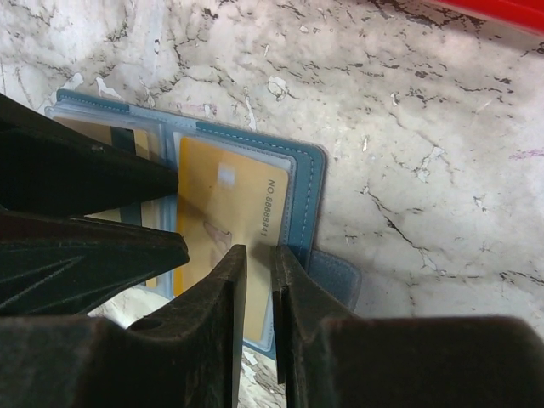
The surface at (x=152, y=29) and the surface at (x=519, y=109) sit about 13.8 centimetres from each other.
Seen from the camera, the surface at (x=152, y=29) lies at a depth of 15.4 centimetres.
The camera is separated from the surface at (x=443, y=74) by 10.4 centimetres.
